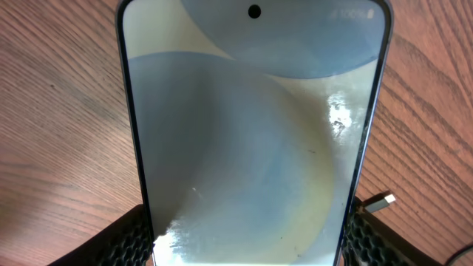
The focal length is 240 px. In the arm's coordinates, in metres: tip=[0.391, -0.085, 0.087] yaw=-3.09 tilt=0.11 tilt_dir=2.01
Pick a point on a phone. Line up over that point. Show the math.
Phone: at (253, 73)
Spot straight below the gripper: (234, 218)
Gap right in the picture ≈ 0.006 m
Gap up in the picture ≈ 0.057 m
Picture right, in the arm's axes = (cos(yaw), sin(yaw)) = (cos(-3.09), sin(-3.09)) = (-0.999, -0.052)
Picture up, in the arm's axes = (-sin(yaw), cos(yaw)) = (0.052, -0.999)
Move = gap right * picture right + gap up * picture up = 0.006 * (-0.999, -0.052) + 0.057 * (0.052, -0.999) = (-0.003, -0.057) m
New position = tip + move = (0.391, -0.085) + (-0.003, -0.057) = (0.388, -0.142) m
Length of the move = sqrt((-0.003)^2 + (-0.057)^2) = 0.057 m
Lined up to begin with (within 0.02 m)? 0.057 >= 0.02, so no
